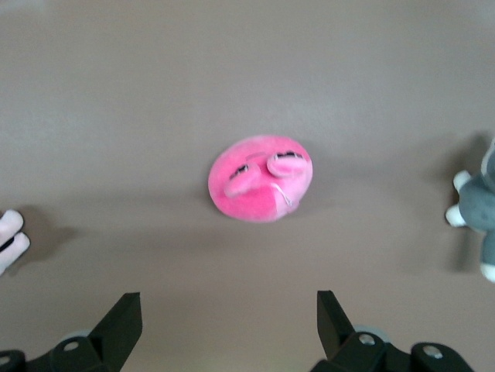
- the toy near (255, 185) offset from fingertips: Right by 2 cm; up by 2 cm; forward by 34 cm.
